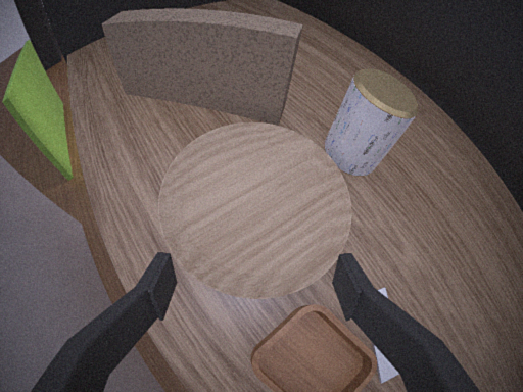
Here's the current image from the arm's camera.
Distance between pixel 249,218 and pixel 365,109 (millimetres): 152
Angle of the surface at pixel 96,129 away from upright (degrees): 90
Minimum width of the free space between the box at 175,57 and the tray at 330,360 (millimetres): 215
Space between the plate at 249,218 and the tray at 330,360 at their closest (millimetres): 15
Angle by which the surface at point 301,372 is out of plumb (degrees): 90
